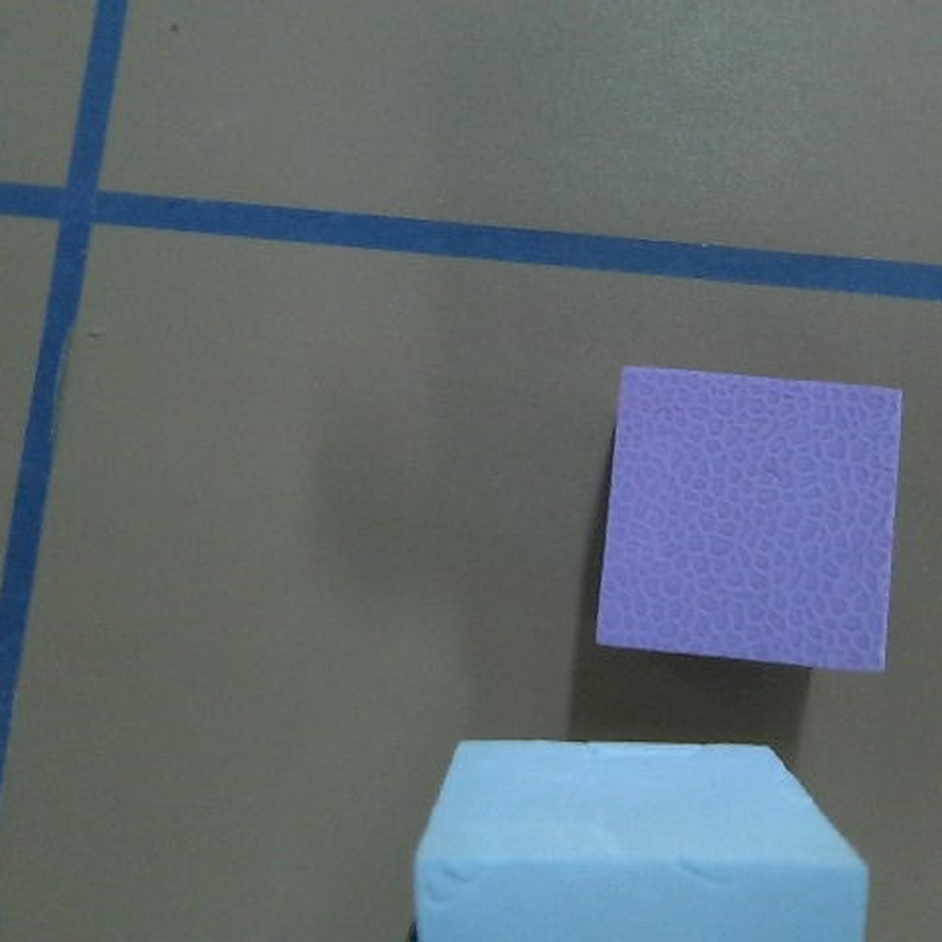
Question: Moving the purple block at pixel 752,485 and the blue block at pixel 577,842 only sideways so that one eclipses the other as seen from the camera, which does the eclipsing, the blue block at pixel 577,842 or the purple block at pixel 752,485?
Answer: The blue block

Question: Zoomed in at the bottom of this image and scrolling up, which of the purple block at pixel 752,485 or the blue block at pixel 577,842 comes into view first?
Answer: The blue block

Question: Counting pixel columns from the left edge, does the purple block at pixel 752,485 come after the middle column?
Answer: Yes

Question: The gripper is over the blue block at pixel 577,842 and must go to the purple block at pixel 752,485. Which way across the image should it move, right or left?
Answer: Right

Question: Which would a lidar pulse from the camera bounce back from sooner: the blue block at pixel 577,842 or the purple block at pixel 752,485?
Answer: The blue block

